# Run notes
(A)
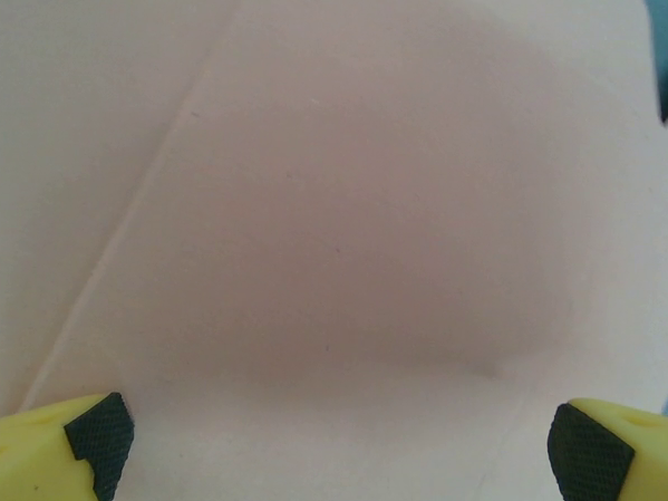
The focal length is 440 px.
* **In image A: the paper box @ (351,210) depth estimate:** 102 mm.
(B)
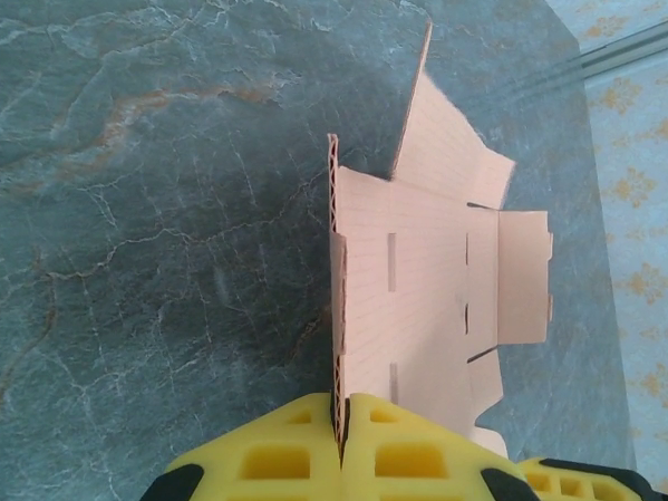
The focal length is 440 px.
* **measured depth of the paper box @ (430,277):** 177 mm.
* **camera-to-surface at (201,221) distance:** 161 mm.
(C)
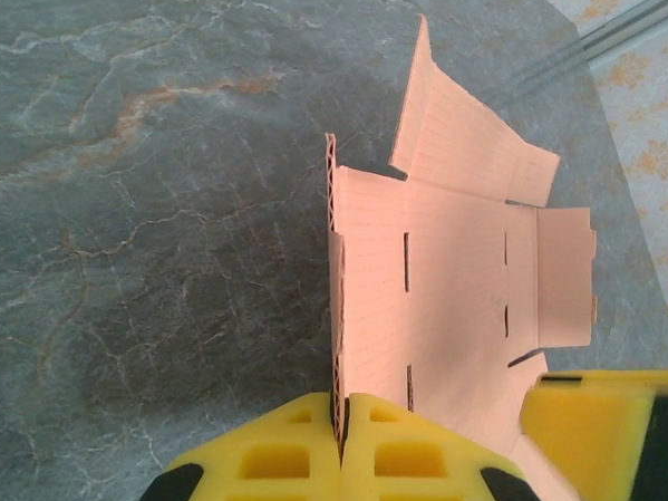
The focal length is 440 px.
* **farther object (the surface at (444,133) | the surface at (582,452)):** The surface at (444,133).
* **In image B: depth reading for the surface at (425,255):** 173 mm.
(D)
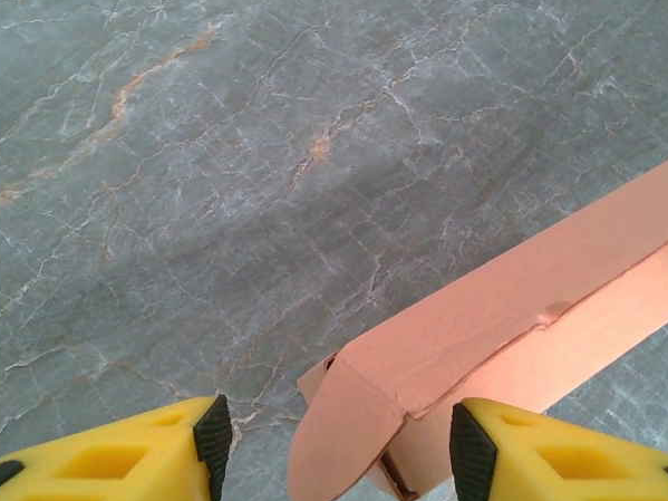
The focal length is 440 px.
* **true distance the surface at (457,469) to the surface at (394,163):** 193 mm.
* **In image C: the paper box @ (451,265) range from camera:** 176 mm.
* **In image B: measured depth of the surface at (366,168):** 236 mm.
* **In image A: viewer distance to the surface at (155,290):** 94 mm.
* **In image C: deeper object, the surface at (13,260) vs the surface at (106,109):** The surface at (106,109).
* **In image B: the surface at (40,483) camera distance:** 116 mm.
